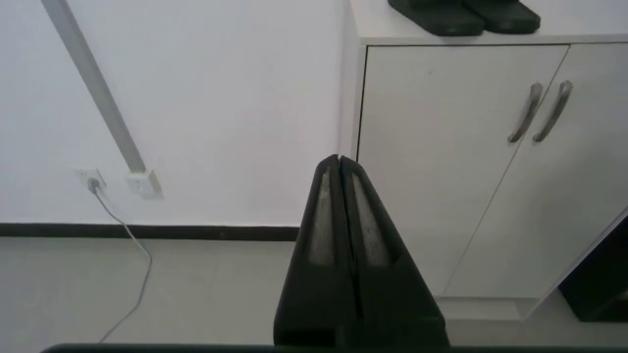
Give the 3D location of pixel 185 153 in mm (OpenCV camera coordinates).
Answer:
(-353, -79, 913)

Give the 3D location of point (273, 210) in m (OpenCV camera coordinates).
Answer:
(-0.122, 0.096, 1.061)

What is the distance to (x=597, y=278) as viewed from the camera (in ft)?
2.94

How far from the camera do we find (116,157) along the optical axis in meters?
0.93

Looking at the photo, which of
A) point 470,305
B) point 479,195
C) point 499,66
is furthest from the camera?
point 470,305

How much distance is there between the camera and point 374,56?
0.42 metres

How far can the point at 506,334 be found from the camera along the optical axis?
93.7 centimetres

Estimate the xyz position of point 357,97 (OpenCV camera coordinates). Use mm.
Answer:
(68, -120, 457)

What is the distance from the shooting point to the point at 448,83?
17.66 inches

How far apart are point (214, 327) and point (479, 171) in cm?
83.0

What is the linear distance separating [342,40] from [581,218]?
61.7 cm

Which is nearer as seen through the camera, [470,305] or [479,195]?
[479,195]

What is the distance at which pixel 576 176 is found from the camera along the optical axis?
56.6 centimetres

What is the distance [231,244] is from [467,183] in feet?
2.71

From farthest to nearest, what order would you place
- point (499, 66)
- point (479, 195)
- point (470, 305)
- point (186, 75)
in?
1. point (470, 305)
2. point (186, 75)
3. point (479, 195)
4. point (499, 66)

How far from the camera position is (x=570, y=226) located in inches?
25.79

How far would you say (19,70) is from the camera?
76.2 centimetres

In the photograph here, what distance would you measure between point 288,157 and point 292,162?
21mm

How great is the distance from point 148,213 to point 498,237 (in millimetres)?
1032

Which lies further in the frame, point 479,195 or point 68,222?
point 68,222

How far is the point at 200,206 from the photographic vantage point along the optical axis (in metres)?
1.06

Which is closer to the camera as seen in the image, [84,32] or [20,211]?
[84,32]

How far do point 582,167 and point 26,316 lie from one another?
1.47m
